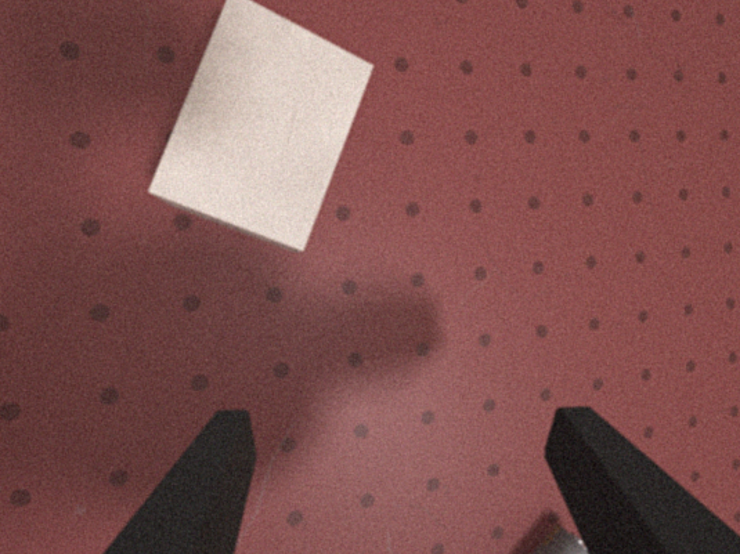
Depth to the block at (x=262, y=126), please. No need to be exact. Tell me briefly.
Relative to the camera, the block at (x=262, y=126) sits at a depth of 0.09m.
Depth to the spot at pixel (x=719, y=72), please. No need to be exact. Tell me briefly.
Relative to the camera, the spot at pixel (x=719, y=72) sits at a depth of 0.16m.
Depth to the spot at pixel (x=14, y=96), please. No need to be exact. Tell me briefly.
Relative to the camera, the spot at pixel (x=14, y=96) sits at a depth of 0.10m.
Depth to the spot at pixel (x=281, y=223), please. No need to be exact. Tell me briefly.
Relative to the camera, the spot at pixel (x=281, y=223) sits at a depth of 0.09m.
Depth to the spot at pixel (x=32, y=322), please. No need to be exact. Tell me briefly.
Relative to the camera, the spot at pixel (x=32, y=322) sits at a depth of 0.10m.
Depth to the spot at pixel (x=68, y=37), please. No need to be exact. Tell me briefly.
Relative to the camera, the spot at pixel (x=68, y=37) sits at a depth of 0.10m.
